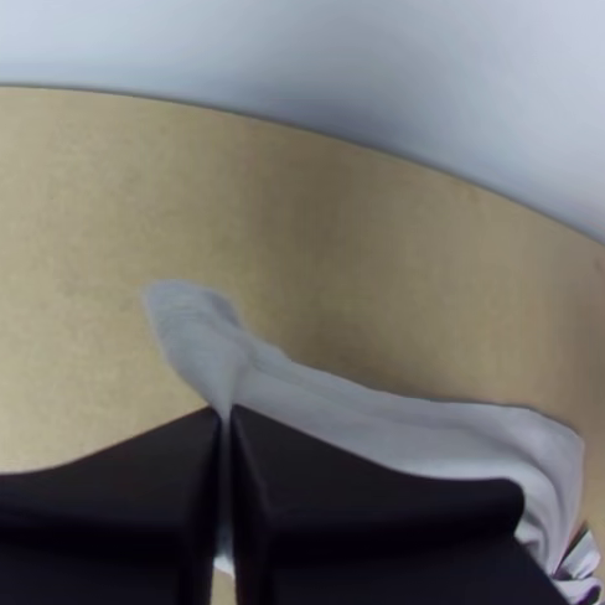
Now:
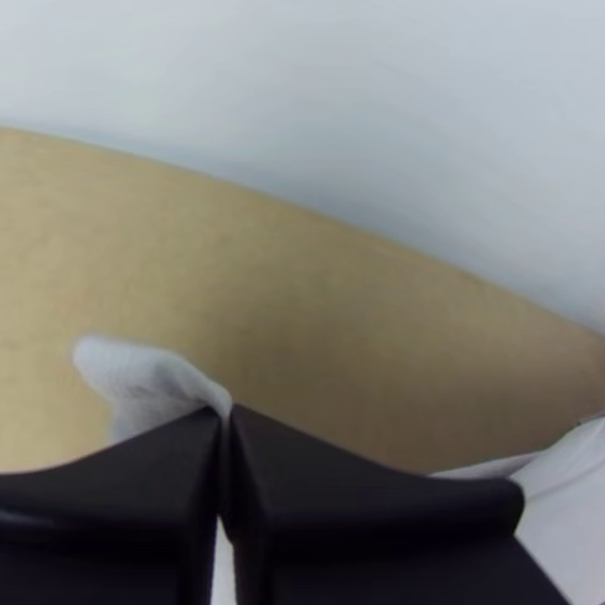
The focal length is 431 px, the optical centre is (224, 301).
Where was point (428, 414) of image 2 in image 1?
[400, 382]
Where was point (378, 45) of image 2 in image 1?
out of view
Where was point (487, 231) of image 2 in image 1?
[485, 132]
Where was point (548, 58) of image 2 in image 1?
out of view
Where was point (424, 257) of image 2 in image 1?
[405, 165]
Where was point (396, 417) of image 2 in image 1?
[358, 393]
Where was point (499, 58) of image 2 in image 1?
out of view
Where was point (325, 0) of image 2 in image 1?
out of view
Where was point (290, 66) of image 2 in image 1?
out of view
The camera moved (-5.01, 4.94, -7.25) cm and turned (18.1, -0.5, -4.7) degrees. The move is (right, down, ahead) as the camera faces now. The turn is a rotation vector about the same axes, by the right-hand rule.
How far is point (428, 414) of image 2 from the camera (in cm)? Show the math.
Match in image 1: (400, 382)
Lens distortion: too large to triangulate
Estimated depth ≈ 29.6 cm
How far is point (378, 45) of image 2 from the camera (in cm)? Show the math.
Match in image 1: out of view, so can't triangulate
Estimated depth ≈ 26.1 cm
